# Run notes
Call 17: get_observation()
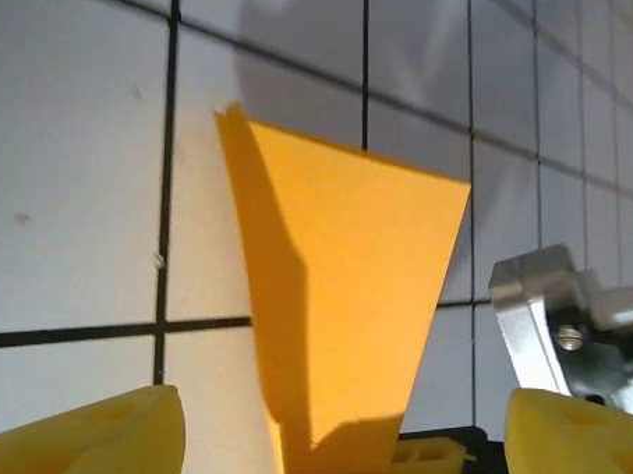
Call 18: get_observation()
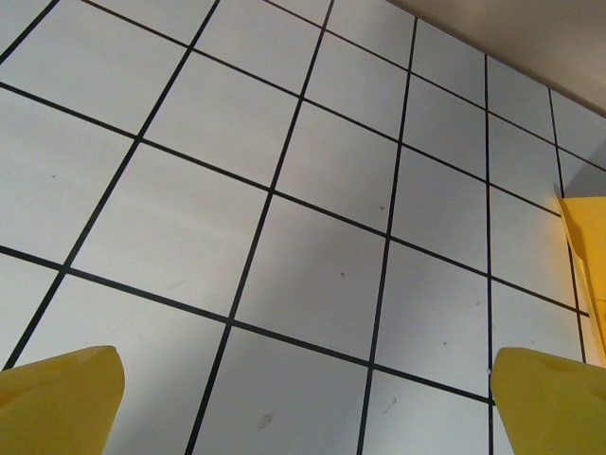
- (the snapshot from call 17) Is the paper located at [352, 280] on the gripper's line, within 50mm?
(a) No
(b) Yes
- (b) Yes
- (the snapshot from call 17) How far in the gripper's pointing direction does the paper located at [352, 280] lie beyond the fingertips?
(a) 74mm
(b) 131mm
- (a) 74mm
